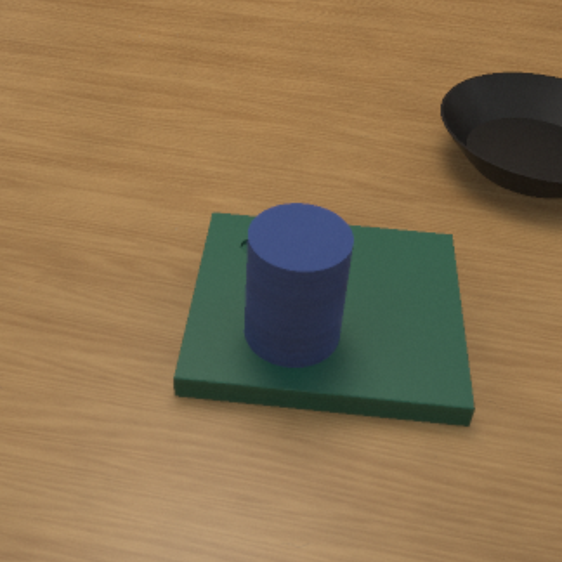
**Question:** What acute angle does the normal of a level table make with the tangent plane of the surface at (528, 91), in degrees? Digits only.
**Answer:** 39

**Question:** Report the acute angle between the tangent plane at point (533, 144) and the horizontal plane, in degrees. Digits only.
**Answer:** 0

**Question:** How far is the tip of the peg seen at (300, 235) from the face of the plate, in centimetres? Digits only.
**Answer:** 6.2

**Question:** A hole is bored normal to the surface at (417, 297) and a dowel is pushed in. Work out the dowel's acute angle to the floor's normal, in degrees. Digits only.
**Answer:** 0

